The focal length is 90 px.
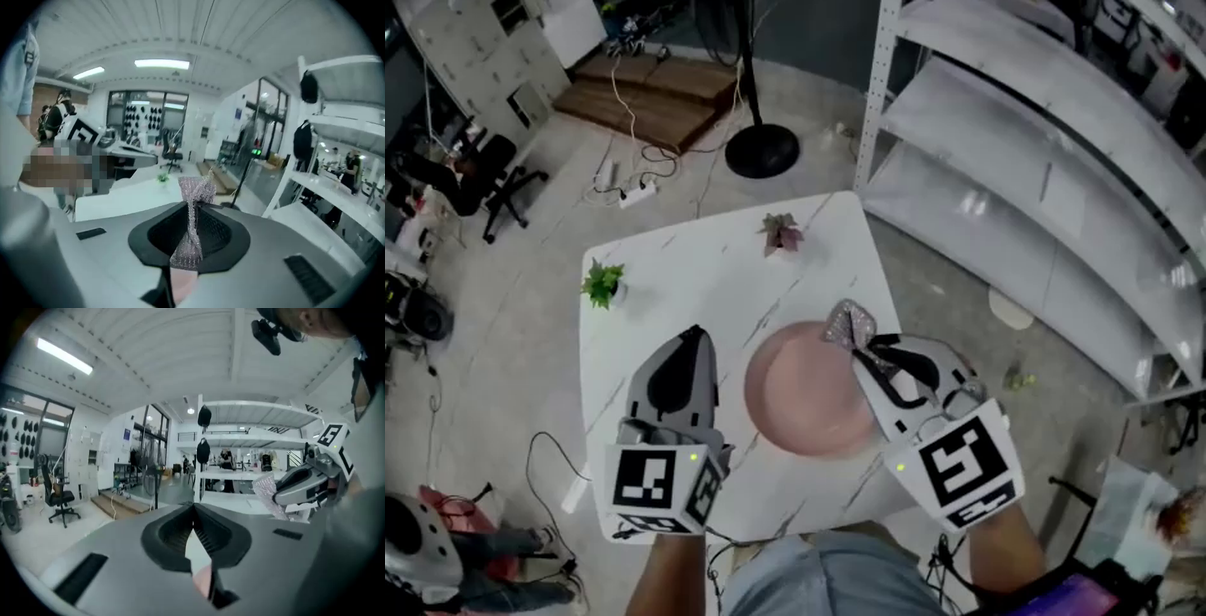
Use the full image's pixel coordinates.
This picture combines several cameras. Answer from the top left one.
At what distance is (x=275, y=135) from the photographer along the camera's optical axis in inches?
153.06

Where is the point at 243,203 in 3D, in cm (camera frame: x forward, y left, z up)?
(147.0, -93.7, -90.9)

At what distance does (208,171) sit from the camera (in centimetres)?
271.5

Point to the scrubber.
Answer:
(193, 193)

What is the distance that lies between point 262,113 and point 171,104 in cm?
415.9

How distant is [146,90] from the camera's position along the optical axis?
2.864m

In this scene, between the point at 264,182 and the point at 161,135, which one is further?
the point at 161,135

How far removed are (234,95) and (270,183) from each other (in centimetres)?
347.9

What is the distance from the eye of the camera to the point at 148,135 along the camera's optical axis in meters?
3.485

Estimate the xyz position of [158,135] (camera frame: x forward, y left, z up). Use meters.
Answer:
(3.560, 1.357, 0.745)

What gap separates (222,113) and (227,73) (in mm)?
1544

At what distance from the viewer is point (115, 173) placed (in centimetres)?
17.0

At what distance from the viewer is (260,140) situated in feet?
13.109

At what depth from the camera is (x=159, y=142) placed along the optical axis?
3397mm

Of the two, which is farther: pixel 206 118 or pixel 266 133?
pixel 266 133

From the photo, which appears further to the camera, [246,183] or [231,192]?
[246,183]

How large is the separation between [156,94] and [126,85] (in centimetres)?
123.1

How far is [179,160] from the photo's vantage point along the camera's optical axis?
328.0cm
